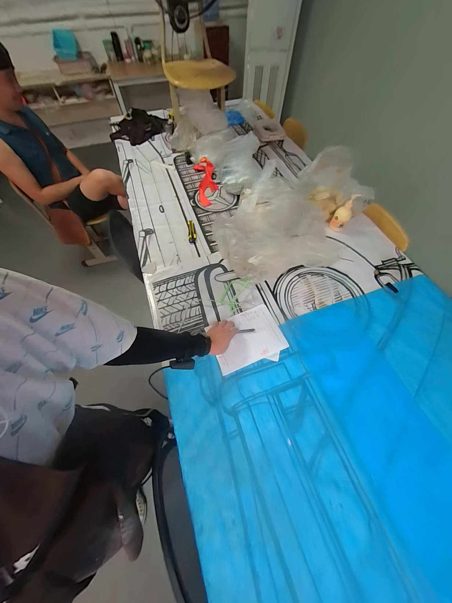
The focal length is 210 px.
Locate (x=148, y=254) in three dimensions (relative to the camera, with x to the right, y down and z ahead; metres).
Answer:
(-0.377, -0.230, 1.015)

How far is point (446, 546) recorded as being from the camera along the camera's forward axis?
547 millimetres

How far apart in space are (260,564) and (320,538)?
0.168m

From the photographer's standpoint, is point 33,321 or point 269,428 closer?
point 33,321

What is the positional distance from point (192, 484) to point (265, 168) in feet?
4.157

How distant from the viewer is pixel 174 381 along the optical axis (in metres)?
0.717

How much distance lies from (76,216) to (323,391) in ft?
6.071

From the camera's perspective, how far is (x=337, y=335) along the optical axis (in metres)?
0.787

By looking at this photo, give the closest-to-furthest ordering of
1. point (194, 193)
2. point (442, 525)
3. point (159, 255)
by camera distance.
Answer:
point (442, 525), point (159, 255), point (194, 193)

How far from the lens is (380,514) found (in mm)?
575

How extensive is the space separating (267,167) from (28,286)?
1067 millimetres

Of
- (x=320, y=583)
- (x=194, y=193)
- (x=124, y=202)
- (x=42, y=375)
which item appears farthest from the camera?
(x=124, y=202)

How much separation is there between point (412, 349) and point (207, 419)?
0.798 meters

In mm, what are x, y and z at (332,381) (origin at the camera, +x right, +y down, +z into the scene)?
(364, 275, 712)

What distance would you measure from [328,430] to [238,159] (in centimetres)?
130.5

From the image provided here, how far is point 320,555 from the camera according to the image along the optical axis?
20.91 inches

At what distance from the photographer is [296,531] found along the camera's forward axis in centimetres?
54.9

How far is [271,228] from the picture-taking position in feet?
3.184

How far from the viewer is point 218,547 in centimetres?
54.4

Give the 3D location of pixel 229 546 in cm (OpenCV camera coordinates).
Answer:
(0.9, 64.1, 54.4)

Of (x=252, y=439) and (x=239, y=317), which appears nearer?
(x=252, y=439)

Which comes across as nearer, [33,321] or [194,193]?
[33,321]

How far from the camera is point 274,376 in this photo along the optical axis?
0.733 meters
